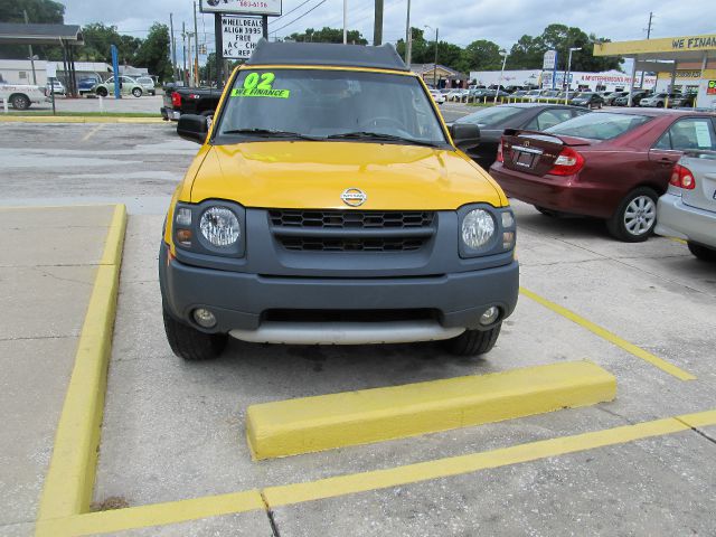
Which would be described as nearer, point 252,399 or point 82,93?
point 252,399

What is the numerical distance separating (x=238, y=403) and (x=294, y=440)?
0.61 metres

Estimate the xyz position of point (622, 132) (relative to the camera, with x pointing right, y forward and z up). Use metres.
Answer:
(3.21, 7.62, 1.65)

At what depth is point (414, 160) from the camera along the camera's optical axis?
385cm

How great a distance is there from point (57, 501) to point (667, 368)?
12.1ft

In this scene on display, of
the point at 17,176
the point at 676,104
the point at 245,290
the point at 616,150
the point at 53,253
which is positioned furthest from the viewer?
the point at 676,104

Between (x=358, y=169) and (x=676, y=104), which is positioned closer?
(x=358, y=169)

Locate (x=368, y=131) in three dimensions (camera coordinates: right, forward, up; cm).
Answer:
(7, 443, 97)

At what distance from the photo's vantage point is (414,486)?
2857 mm

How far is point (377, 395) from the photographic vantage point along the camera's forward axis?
3416 millimetres

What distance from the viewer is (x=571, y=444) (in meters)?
3.24

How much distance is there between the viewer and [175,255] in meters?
3.26

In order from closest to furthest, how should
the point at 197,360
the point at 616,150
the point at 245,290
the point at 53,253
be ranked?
the point at 245,290 < the point at 197,360 < the point at 53,253 < the point at 616,150

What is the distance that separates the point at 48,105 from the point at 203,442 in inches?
1289

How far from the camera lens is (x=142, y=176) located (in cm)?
1112

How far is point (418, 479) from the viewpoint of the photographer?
291 centimetres

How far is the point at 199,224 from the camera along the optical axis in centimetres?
319

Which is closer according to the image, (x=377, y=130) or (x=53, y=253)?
(x=377, y=130)

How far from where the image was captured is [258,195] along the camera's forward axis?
3.16m

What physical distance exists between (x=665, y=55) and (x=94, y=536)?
144ft

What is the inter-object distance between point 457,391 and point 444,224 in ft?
3.13

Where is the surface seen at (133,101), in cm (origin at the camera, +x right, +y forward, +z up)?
(-1487, 4162, 1109)

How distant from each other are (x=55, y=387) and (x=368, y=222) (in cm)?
191
